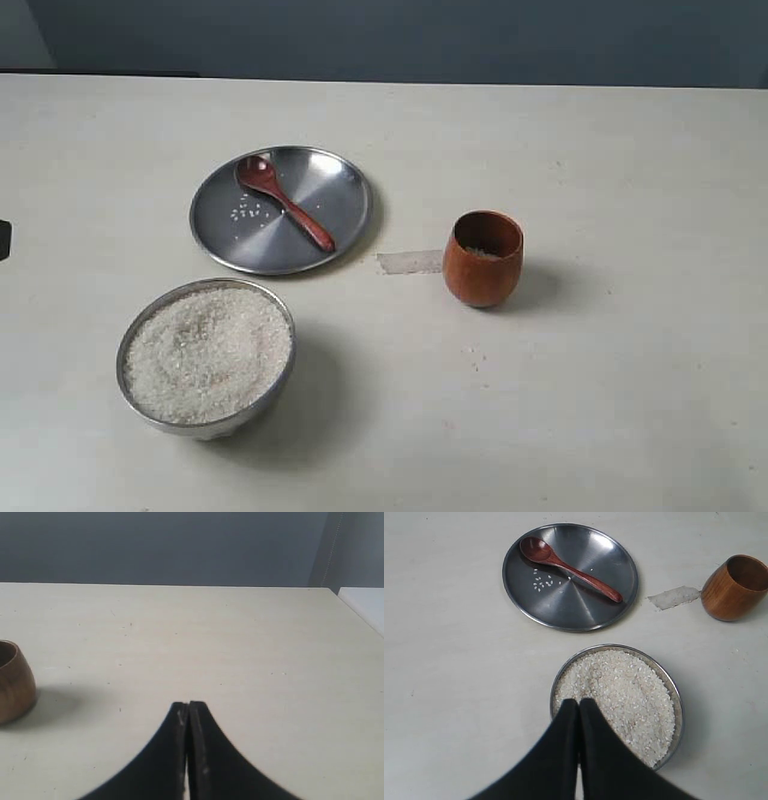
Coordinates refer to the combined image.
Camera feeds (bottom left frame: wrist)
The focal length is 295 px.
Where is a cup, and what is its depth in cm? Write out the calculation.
Pixel: (15, 683)
Edges: (18, 646), (18, 718)
Apparent size = 718 - 646 = 72 px
Real size: about 7.9 cm
Depth = focal length * real size / apparent size = 295 * 7.9 / 72 = 32.4 cm
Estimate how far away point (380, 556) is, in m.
0.794
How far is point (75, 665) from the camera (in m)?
0.416
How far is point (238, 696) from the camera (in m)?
0.381
